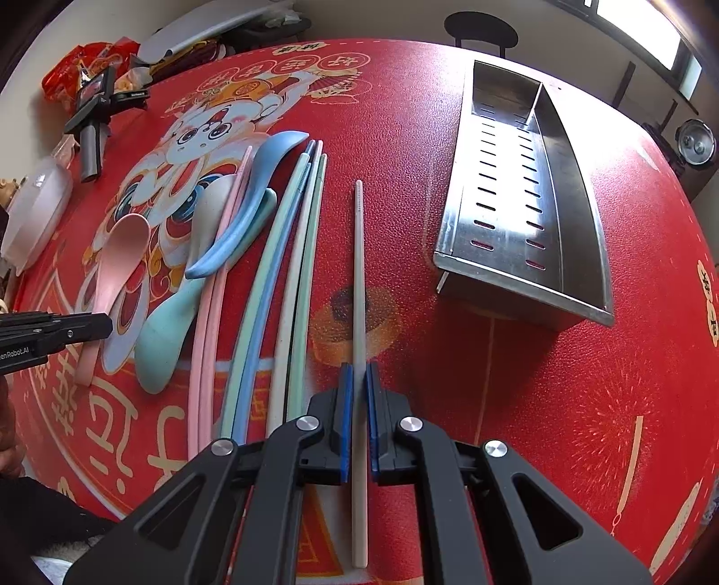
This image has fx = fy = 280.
Distance of the point at (x=221, y=244) from the lens, in inches? Answer in JSON. -> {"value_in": 5.4}
Who's closer to the camera, the point at (x=368, y=221) or the point at (x=216, y=153)? Answer in JSON. -> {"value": "point at (x=368, y=221)"}
Quick one: depth of the point at (x=408, y=239), in inches? Answer in JSON. -> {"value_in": 6.2}
camera to the point at (x=260, y=152) distance pls
Give it in inches. Answer in JSON. -> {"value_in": 6.5}
